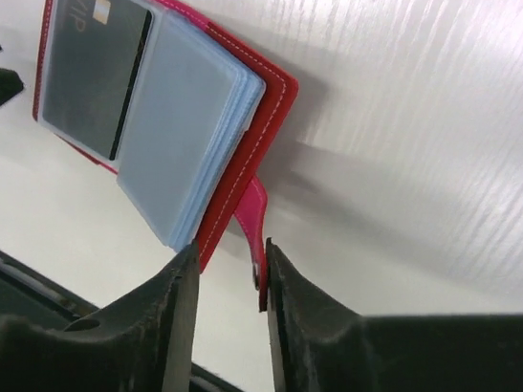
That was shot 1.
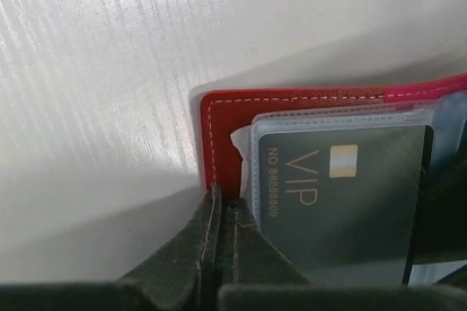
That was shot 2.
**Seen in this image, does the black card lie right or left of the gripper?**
right

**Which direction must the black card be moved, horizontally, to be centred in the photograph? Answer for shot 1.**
right

